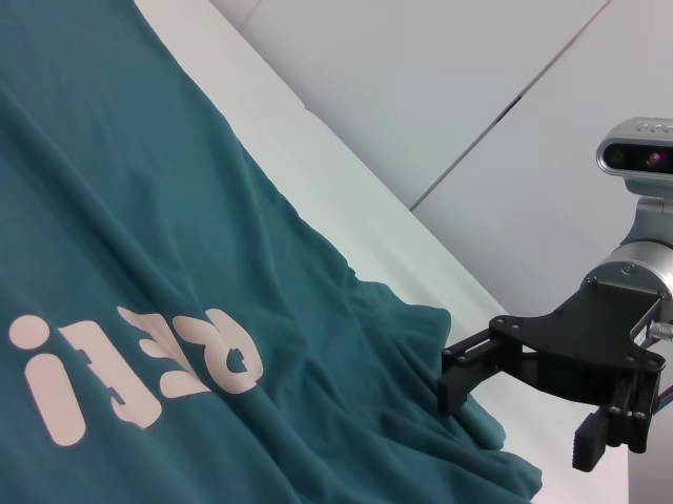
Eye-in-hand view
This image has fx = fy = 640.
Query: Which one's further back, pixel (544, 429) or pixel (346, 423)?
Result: pixel (544, 429)
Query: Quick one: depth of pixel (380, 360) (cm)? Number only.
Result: 43.3
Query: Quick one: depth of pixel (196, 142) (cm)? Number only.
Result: 50.8
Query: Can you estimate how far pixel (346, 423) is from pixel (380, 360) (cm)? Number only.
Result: 10.5
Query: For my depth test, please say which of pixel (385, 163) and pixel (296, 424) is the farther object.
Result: pixel (385, 163)
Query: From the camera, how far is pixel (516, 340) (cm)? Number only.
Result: 36.0
